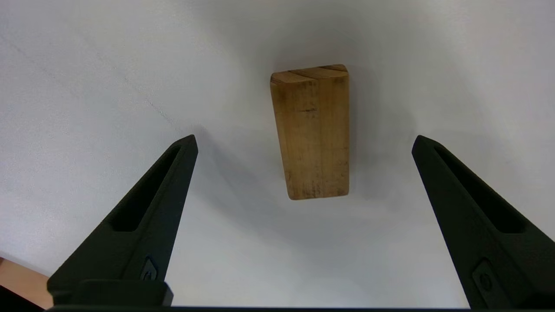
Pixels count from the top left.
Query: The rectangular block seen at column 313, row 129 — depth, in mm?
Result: 112 mm
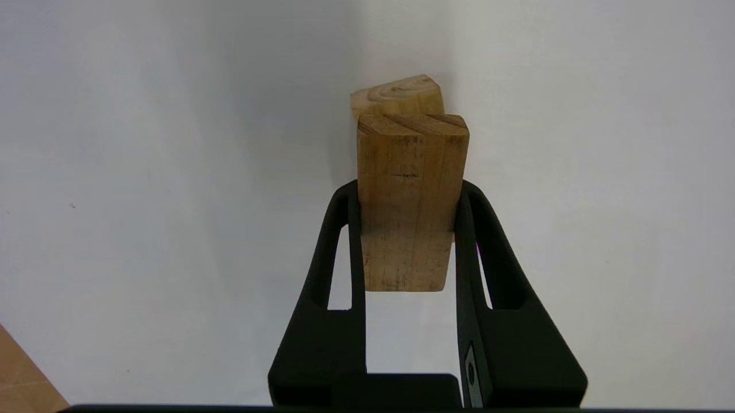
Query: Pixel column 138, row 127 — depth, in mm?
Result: 217 mm
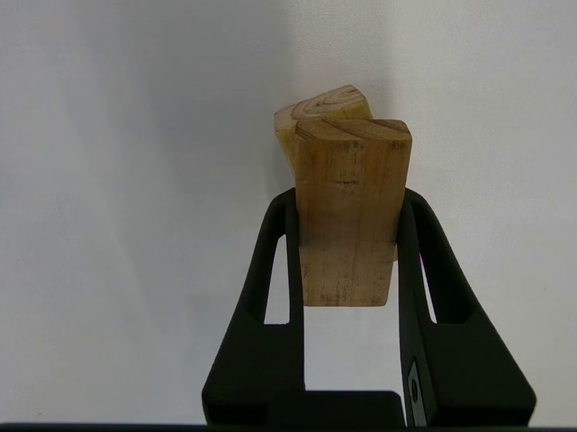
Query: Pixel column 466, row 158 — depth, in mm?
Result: 224 mm
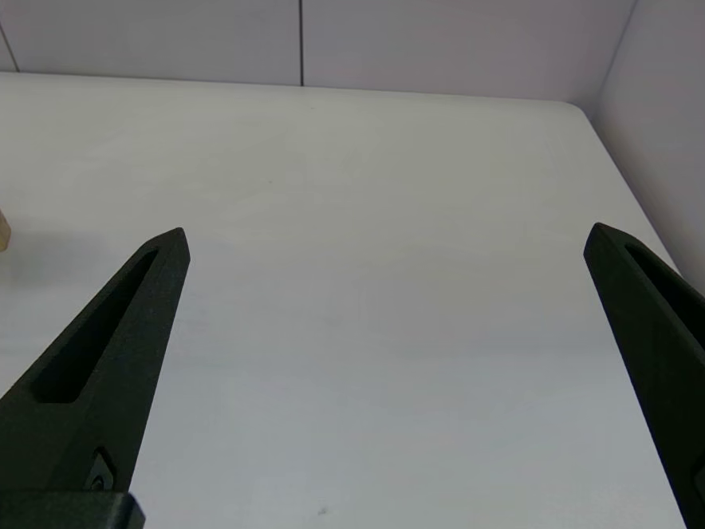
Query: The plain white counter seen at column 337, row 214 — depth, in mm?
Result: 471 mm
